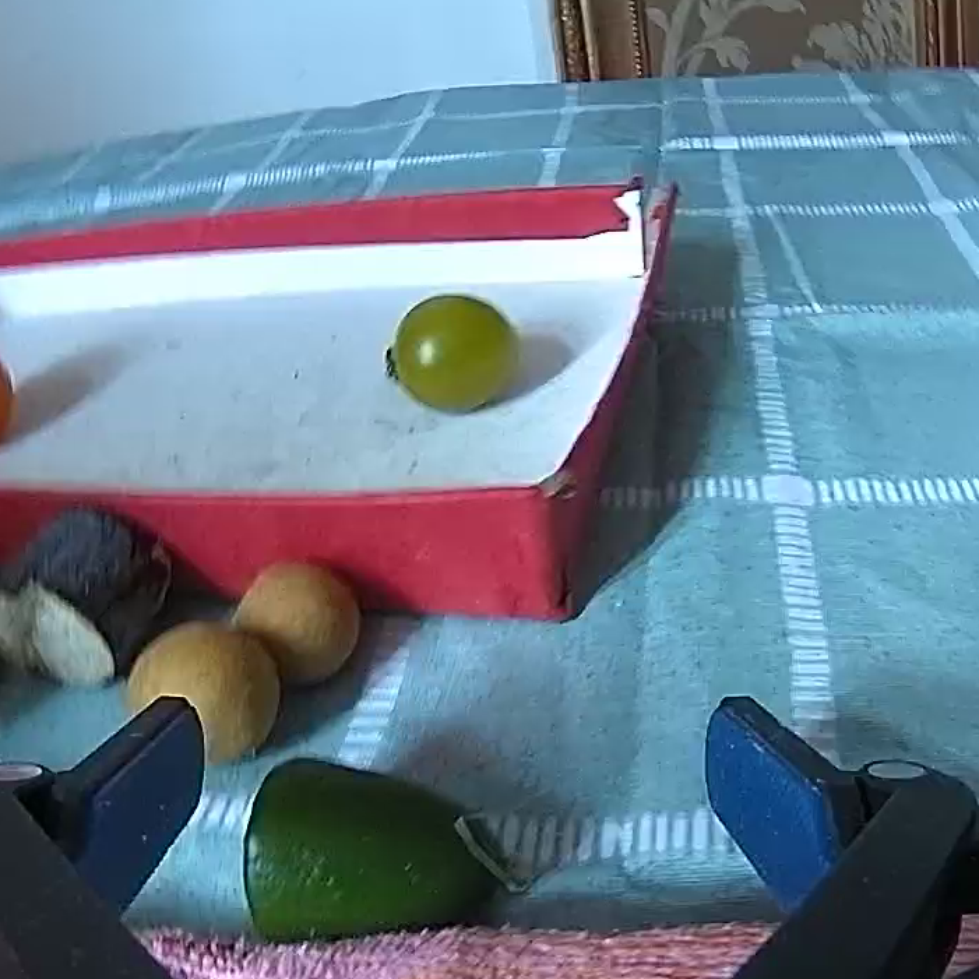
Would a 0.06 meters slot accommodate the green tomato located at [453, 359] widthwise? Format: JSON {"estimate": true}
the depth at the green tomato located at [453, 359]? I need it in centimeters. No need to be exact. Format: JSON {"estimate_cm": 29}
